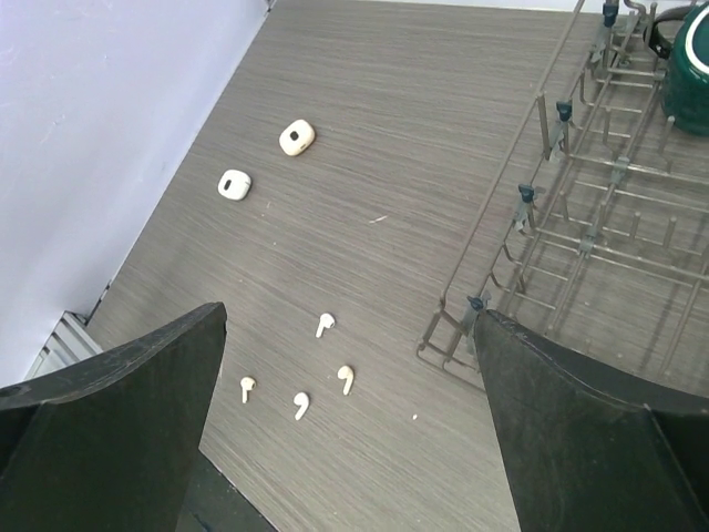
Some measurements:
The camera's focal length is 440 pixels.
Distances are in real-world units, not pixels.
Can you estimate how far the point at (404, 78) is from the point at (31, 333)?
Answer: 759 millimetres.
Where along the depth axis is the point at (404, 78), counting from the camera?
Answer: 604 millimetres.
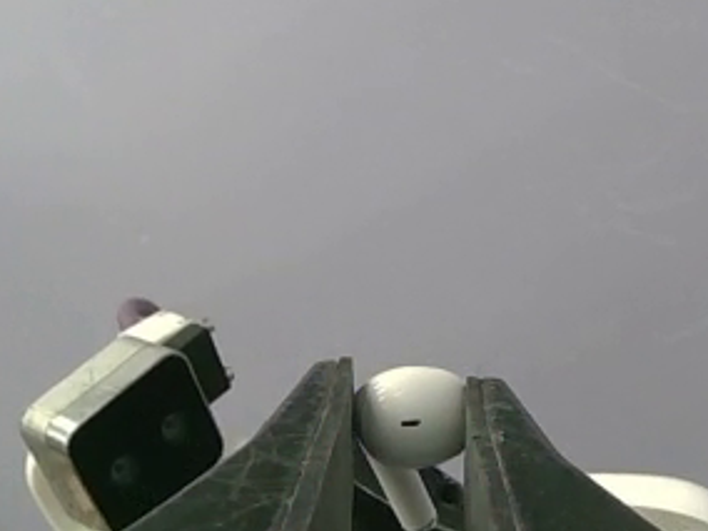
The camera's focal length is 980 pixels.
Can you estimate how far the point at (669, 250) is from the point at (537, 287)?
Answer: 93 millimetres.
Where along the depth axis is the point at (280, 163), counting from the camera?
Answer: 632 millimetres.
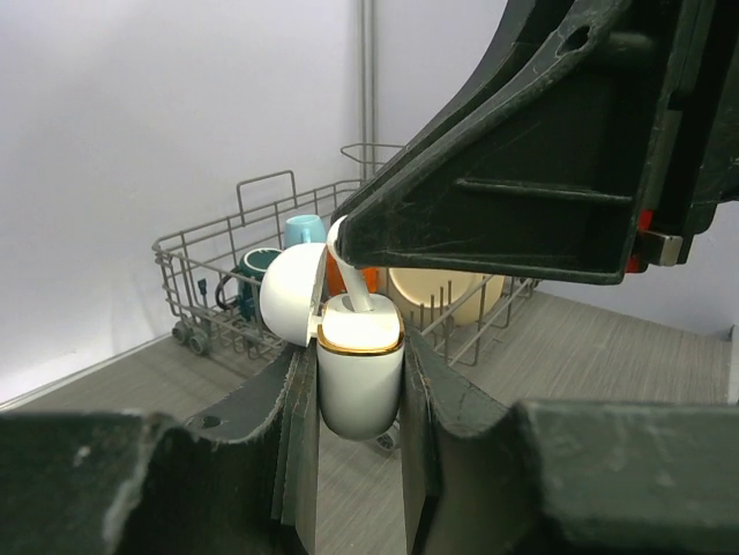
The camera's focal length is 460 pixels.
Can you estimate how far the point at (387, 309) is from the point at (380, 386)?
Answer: 21 millimetres.
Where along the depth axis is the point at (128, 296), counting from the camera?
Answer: 680 millimetres.
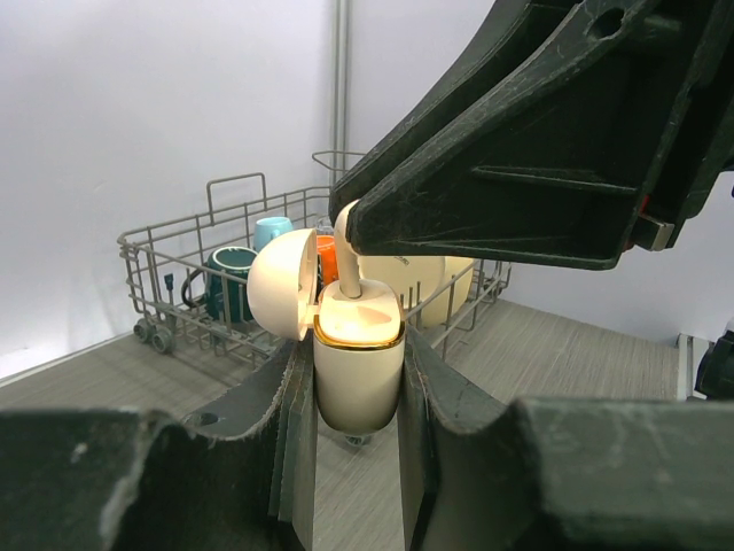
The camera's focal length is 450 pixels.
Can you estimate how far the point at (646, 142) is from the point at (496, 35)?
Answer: 54 millimetres.
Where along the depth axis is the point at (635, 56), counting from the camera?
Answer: 114 millimetres.
